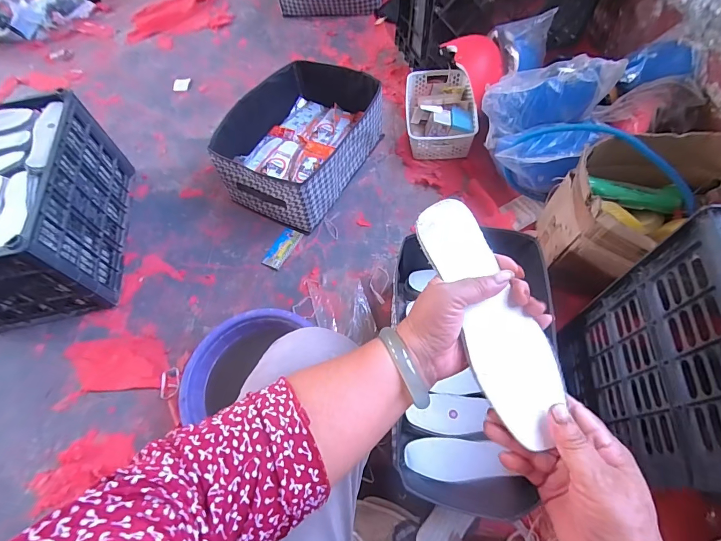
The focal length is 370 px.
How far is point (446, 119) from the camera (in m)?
1.074
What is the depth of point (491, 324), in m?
0.315
